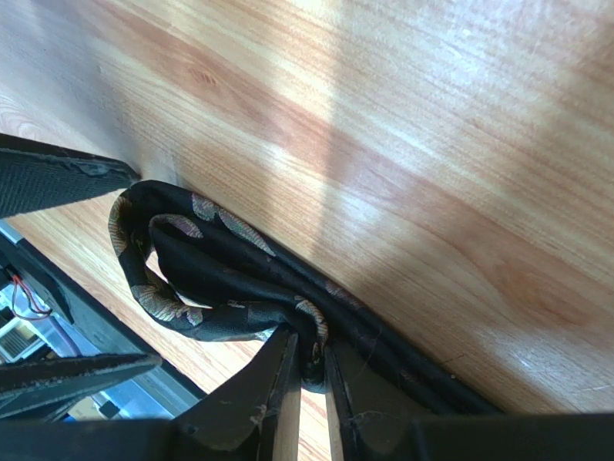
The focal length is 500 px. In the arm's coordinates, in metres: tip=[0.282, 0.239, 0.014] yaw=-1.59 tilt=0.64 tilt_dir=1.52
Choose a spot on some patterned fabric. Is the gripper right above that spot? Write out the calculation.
Patterned fabric: at (230, 270)
Spot straight below the gripper: (331, 319)
Offset right in the picture ≈ -0.027 m
Offset up in the picture ≈ 0.015 m
Picture right, in the arm's axes = (cos(yaw), sin(yaw)) = (cos(-1.59), sin(-1.59)) = (-0.019, -1.000)
Picture up, in the arm's axes = (-sin(yaw), cos(yaw)) = (1.000, -0.019)
Move = offset right × picture right + offset up × picture up = -0.027 × (-0.019, -1.000) + 0.015 × (1.000, -0.019) = (0.016, 0.027) m
New position = tip + move = (0.282, 0.239) + (0.016, 0.027) = (0.298, 0.266) m
Length of the move = √(0.016² + 0.027²) = 0.031 m
Lined up (within 0.02 m)? 0.031 ≥ 0.02, so no
